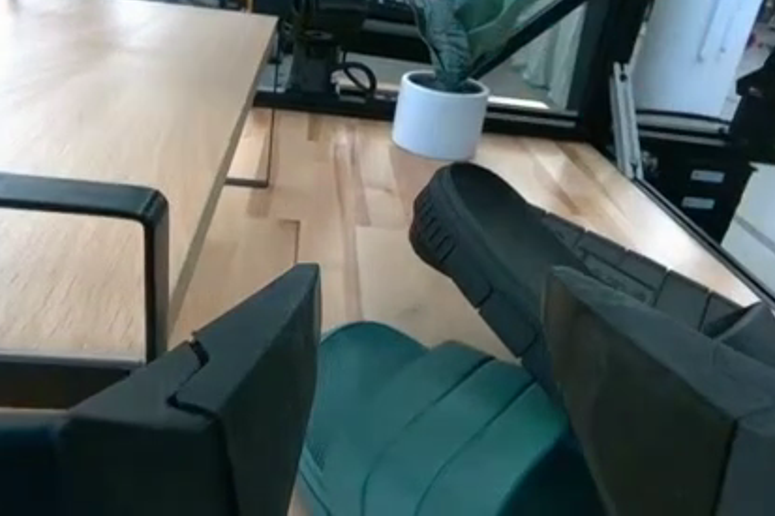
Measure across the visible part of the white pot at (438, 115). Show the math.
Real size ~ 9.6 cm
Edge pixels: (397, 108), (481, 125)
Size in pixels = sqrt((481 - 397)**2 + (125 - 108)**2) = 86 px
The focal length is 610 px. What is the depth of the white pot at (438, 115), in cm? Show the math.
Distance from the camera = focal length * real size / size in pixels = 610 * 9.6 / 86 = 68.1 cm
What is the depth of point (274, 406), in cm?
7.4
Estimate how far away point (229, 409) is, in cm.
5.9
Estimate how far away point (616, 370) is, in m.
0.079
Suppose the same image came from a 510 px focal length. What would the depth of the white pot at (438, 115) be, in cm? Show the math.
Distance from the camera = focal length * real size / size in pixels = 510 * 9.6 / 86 = 56.9 cm
